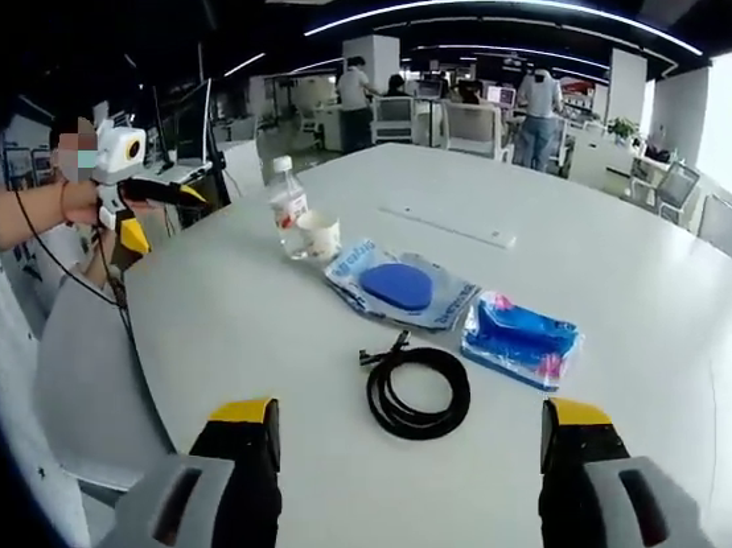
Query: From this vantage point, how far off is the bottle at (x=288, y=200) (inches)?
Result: Looks like 15.5 inches.
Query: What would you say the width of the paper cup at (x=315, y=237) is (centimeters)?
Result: It measures about 5.8 centimeters.
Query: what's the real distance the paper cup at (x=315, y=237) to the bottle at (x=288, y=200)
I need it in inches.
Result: That's roughly 3.1 inches.
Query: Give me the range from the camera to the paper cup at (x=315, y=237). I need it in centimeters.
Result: Estimated at 38.7 centimeters.
